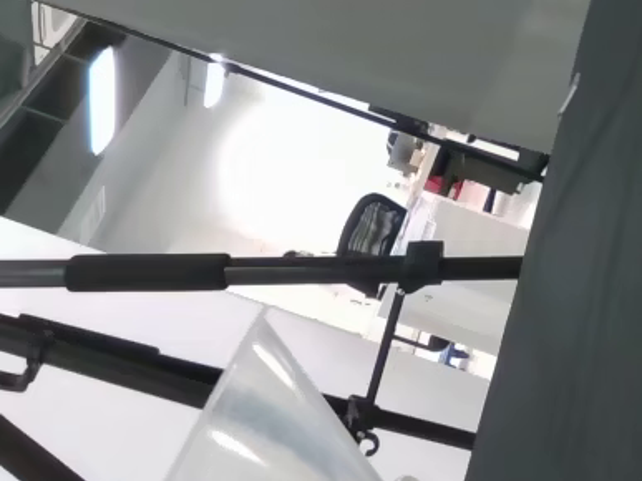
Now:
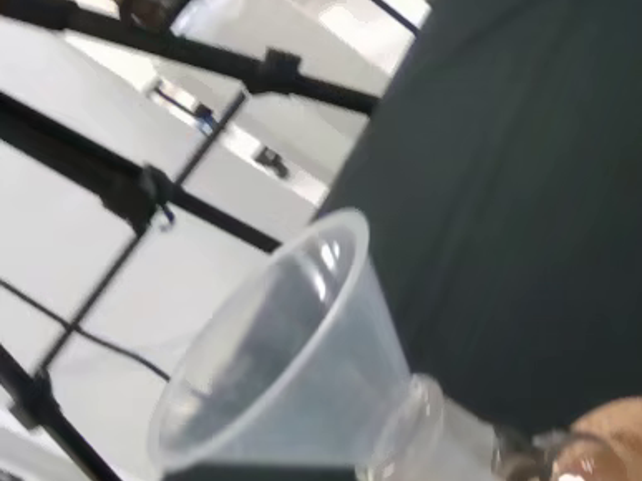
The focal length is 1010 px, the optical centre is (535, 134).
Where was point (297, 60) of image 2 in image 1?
[439, 244]
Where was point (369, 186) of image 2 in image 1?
[521, 343]
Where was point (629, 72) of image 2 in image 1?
out of view
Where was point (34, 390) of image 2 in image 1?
out of view
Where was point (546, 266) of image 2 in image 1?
out of view
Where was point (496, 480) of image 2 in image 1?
out of view
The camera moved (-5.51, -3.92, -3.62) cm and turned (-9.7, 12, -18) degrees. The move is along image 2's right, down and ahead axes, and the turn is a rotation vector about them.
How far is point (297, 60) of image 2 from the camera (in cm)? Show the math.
Match in image 1: (439, 244)
Lens distortion: small
With the camera's turn undone = (439, 244) rotated by (9.7, -12, 18) degrees = (217, 5)
Parallax in x = 217 − 297 = -80 px
Pixels from centre = 217 − 535 = -318 px
Depth = (focal length × move right − pixels from centre × move ahead) ÷ parallax = (1010 × (-5.51) − (-318) × (-3.62)) ÷ (-80) = (-5565.1 − 1151.16) ÷ (-80) = -6716.26 ÷ (-80) = 84.0 cm
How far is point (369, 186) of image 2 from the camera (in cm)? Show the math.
Match in image 1: (521, 343)
Lens distortion: small
With the camera's turn undone = (521, 343) rotated by (9.7, -12, 18) degrees = (272, 127)
Parallax in x = 272 − 369 = -97 px
Pixels from centre = 272 − 535 = -263 px
Depth = (focal length × move right − pixels from centre × move ahead) ÷ parallax = (1010 × (-5.51) − (-263) × (-3.62)) ÷ (-97) = (-5565.1 − 952.06) ÷ (-97) = -6517.16 ÷ (-97) = 67.2 cm
